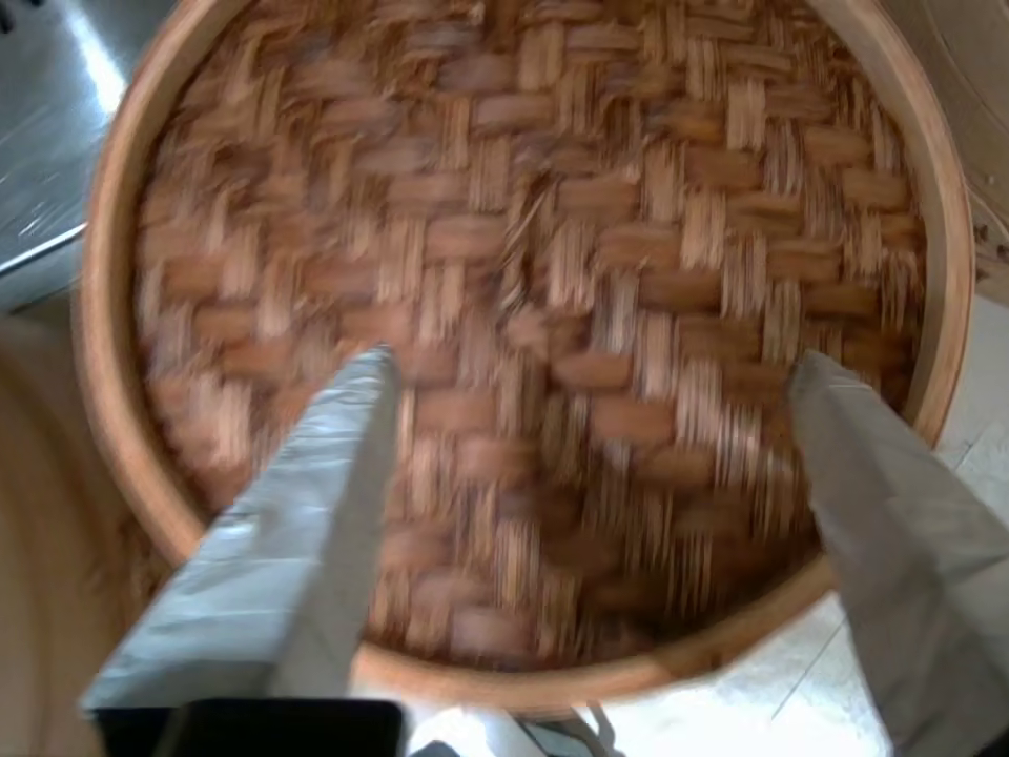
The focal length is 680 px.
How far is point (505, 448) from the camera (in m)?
0.202
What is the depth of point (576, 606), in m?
0.199
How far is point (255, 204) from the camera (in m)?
0.217
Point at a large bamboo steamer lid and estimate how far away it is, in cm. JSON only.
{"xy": [169, 432], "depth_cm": 21.4}
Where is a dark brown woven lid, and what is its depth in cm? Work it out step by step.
Position in the image: (571, 192)
Edges: (138, 334), (917, 334)
Size in pixels = 917 − 138 = 779 px
True size ≈ 24.6 cm
Depth = focal length × true size / size in pixels = 680 × 24.6 / 779 = 21.5 cm
